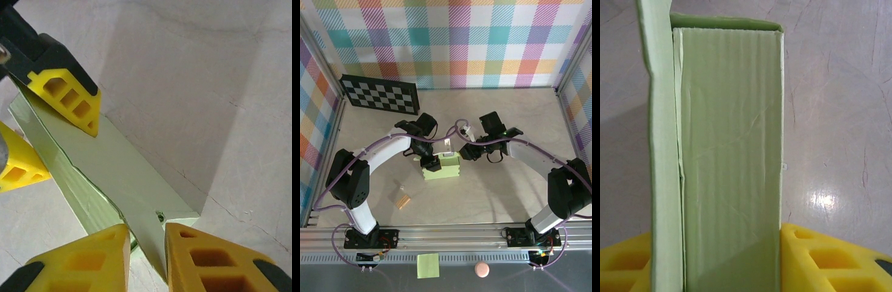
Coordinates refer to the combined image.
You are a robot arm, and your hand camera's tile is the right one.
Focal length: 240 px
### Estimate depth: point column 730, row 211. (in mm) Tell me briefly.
The camera sees point column 730, row 211 at a depth of 79 mm.

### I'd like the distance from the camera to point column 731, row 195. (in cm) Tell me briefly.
In this image, the depth of point column 731, row 195 is roughly 7.9 cm.

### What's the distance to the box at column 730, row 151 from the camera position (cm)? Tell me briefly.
Measured from the camera, the box at column 730, row 151 is 7.9 cm away.

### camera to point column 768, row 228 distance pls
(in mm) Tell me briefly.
In this image, the depth of point column 768, row 228 is roughly 80 mm.

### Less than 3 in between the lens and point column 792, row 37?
no

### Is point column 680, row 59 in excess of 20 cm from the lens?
no

